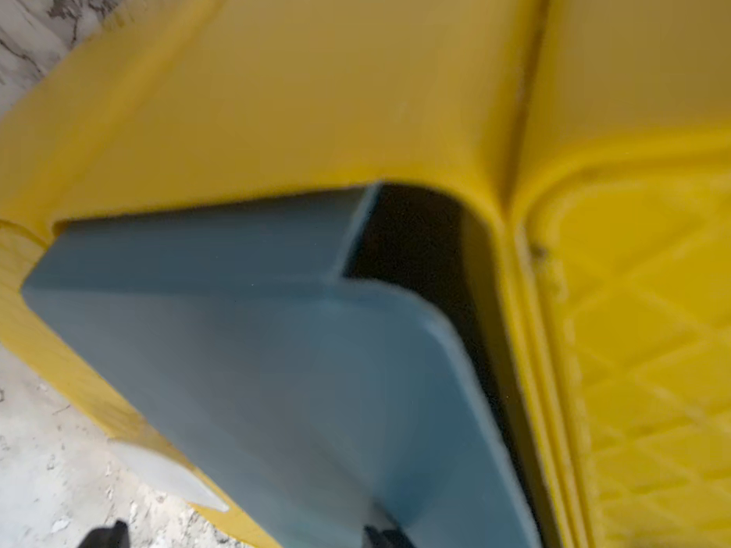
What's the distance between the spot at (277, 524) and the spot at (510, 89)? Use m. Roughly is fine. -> 0.10
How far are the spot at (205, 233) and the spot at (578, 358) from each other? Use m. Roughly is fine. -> 0.05
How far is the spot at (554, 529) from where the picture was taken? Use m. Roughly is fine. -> 0.09
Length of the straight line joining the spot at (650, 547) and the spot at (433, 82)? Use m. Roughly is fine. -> 0.07
